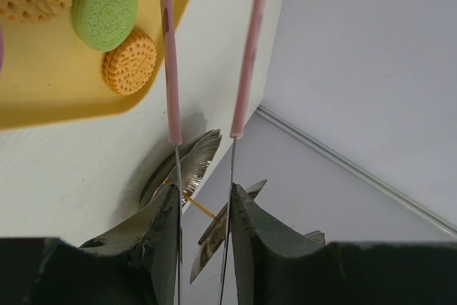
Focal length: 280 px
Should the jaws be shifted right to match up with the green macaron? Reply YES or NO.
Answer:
NO
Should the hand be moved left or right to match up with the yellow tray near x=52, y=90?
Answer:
left
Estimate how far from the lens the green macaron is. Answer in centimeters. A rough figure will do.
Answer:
16 centimetres
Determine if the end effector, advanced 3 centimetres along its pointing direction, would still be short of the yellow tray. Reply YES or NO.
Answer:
YES
